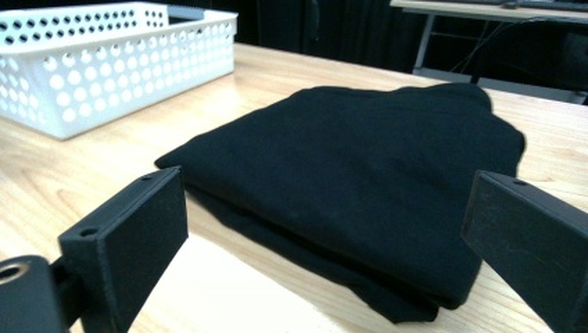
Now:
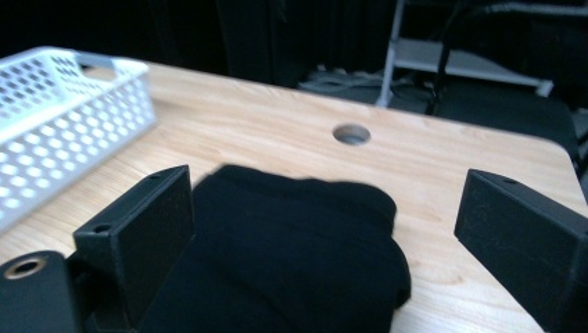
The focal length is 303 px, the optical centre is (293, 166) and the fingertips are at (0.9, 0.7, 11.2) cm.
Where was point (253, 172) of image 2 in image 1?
[343, 89]
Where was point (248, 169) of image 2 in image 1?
[338, 88]
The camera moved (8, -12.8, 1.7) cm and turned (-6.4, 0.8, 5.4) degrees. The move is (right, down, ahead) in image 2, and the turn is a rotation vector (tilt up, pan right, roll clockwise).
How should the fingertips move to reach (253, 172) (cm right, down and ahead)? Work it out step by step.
Same point in image 1: (343, 89)
Lens distortion: small
Corrected for the turn = (343, 89) rotated by (6.4, -0.8, -5.4) degrees = (331, 48)
Parallax in y = 48 - 172 = -124 px
Pixels from centre = 48 - 166 = -118 px
Depth = (focal length * move down - pixels from centre * move ahead) / parallax = (303 * (-12.8) - (-118) * 1.7) / (-124) = (-3878.4 - (-200.6)) / (-124) = -3677.8 / (-124) = 29.7 cm
Right of the camera = (x - centre x) * depth / focal length = (253 - 293) * 29.7 / 303 = -3.9 cm
Down from the camera = (y - centre y) * depth / focal length = (172 - 166) * 29.7 / 303 = 0.6 cm
From the fingertips = (right, down, depth) - fingertips = (-3.9, 0.6, 29.7) - (0.9, 0.7, 11.2) = (-4.8, -0.1, 18.5) cm
Is that point where the fingertips would close? no
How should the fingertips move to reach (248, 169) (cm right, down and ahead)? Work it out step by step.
Same point in image 1: (338, 88)
Lens distortion: small
Corrected for the turn = (338, 88) rotated by (6.4, -0.8, -5.4) degrees = (326, 47)
Parallax in y = 47 - 169 = -122 px
Pixels from centre = 47 - 166 = -119 px
Depth = (focal length * move down - pixels from centre * move ahead) / parallax = (303 * (-12.8) - (-119) * 1.7) / (-122) = (-3878.4 - (-202.3)) / (-122) = -3676.1 / (-122) = 30.1 cm
Right of the camera = (x - centre x) * depth / focal length = (248 - 293) * 30.1 / 303 = -4.5 cm
Down from the camera = (y - centre y) * depth / focal length = (169 - 166) * 30.1 / 303 = 0.3 cm
From the fingertips = (right, down, depth) - fingertips = (-4.5, 0.3, 30.1) - (0.9, 0.7, 11.2) = (-5.4, -0.4, 18.9) cm
Is that point where the fingertips would close? no
